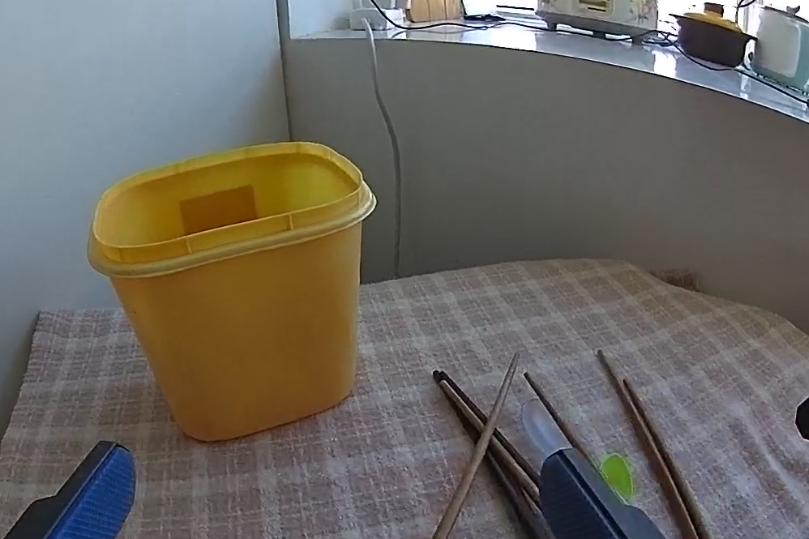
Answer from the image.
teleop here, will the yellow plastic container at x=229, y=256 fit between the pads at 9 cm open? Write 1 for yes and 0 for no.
0
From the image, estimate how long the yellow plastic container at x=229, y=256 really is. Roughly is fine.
17 cm
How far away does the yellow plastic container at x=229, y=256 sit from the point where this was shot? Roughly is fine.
21 cm
